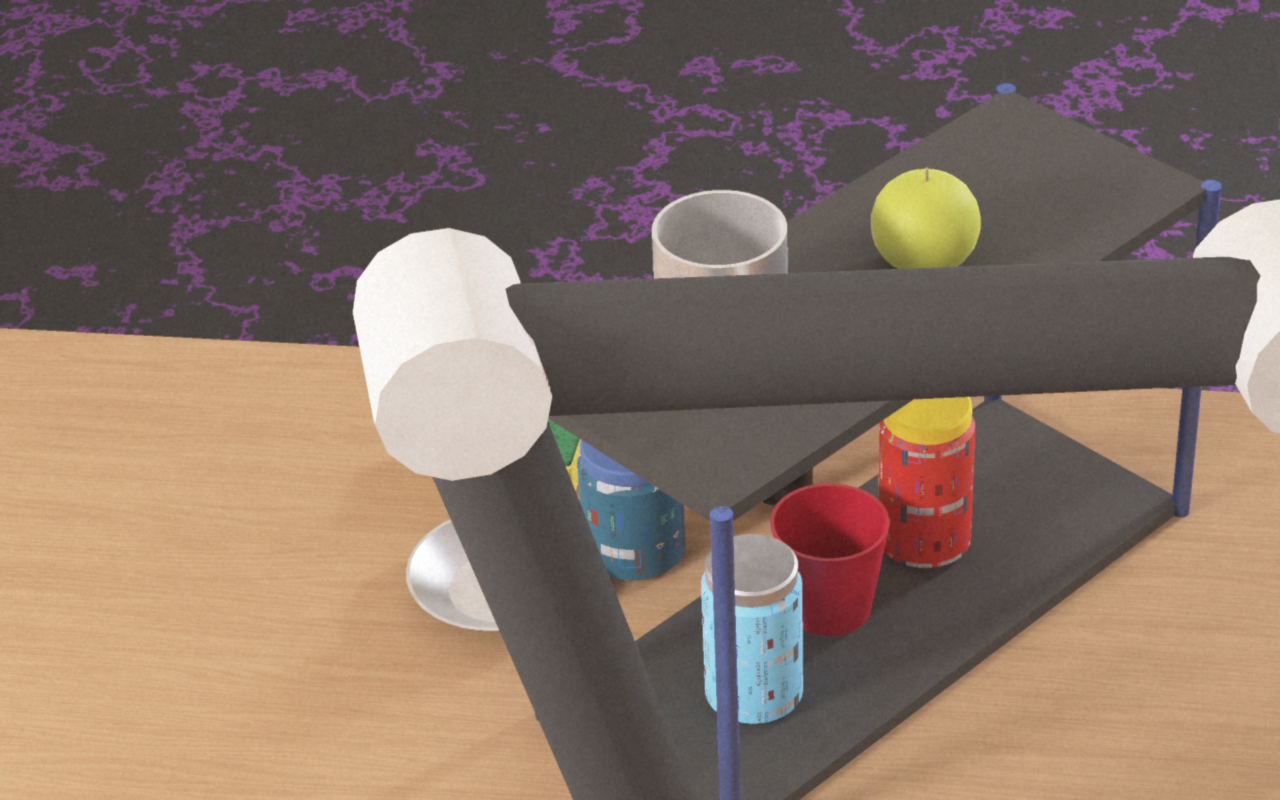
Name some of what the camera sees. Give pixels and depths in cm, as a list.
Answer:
- cup (833,552): 225.5 cm

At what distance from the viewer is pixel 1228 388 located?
12.179ft

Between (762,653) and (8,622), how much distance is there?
614 mm

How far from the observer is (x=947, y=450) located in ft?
7.223

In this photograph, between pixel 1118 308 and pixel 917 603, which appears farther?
pixel 917 603

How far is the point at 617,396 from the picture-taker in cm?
157.1

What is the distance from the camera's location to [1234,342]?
1.613 meters

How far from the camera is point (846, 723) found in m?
2.149

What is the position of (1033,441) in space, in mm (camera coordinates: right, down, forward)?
(323, 34, 2396)

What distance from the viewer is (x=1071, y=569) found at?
227.1 cm

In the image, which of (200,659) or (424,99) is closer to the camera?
(200,659)

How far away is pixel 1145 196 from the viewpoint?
2.137m

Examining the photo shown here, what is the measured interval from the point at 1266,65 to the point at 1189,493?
2123 millimetres

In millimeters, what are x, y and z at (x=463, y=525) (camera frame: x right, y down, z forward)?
(-98, 70, 1626)

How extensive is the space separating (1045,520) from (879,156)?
6.217 feet

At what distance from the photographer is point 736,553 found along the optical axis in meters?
2.104

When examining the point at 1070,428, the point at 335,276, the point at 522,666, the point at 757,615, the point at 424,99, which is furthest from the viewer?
the point at 424,99

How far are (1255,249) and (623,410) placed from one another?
0.368m
